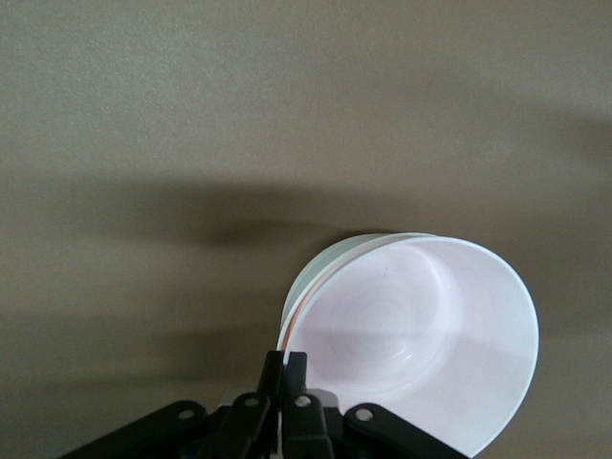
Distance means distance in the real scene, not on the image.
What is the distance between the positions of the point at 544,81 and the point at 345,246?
0.15 m

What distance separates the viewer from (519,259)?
0.802ft

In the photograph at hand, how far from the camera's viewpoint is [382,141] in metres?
0.20

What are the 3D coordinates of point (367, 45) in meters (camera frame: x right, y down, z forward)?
(0.029, -0.094, 0.183)

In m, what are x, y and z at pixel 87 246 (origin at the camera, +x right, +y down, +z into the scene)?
(-0.106, 0.006, 0.177)

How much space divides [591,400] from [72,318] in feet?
1.26

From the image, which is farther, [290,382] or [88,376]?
[88,376]

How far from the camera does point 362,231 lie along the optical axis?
210 millimetres

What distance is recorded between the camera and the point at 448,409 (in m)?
0.19

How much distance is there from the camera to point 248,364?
0.21 meters

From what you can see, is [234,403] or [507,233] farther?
[507,233]

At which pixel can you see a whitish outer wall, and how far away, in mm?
(330,266), 163 mm

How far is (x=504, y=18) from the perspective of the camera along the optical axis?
19.8cm

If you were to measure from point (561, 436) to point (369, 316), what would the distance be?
23.8 centimetres

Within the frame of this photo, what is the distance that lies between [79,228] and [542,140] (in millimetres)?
262

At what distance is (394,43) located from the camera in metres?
0.19

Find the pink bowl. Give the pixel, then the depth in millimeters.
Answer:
(421,325), 212 millimeters

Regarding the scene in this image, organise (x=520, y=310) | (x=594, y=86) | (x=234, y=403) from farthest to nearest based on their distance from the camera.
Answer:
(x=594, y=86) → (x=520, y=310) → (x=234, y=403)

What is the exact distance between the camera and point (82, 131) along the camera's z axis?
164mm
